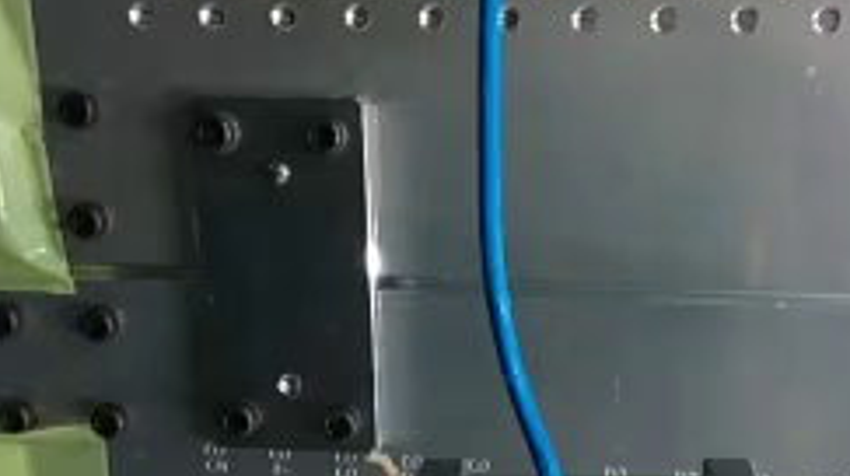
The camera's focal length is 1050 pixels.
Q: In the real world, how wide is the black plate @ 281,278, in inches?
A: 2 in
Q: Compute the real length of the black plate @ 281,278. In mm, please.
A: 97 mm
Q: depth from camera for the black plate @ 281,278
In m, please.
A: 0.29 m
